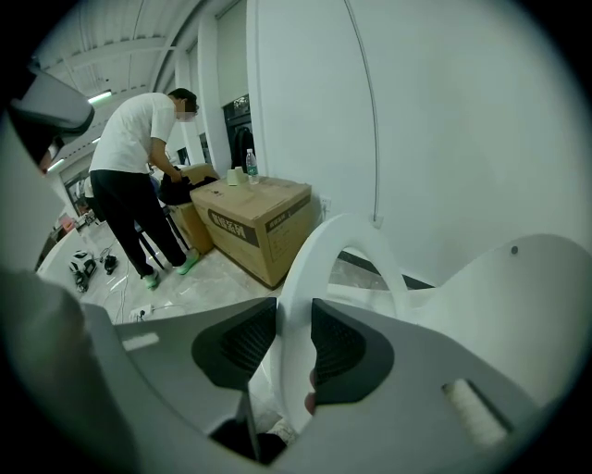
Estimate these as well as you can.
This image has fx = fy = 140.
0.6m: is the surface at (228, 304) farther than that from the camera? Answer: yes
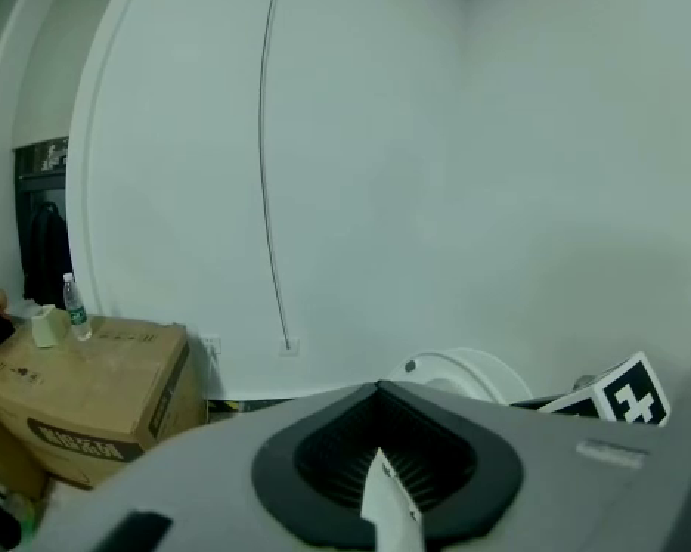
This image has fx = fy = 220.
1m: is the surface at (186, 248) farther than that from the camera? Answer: no
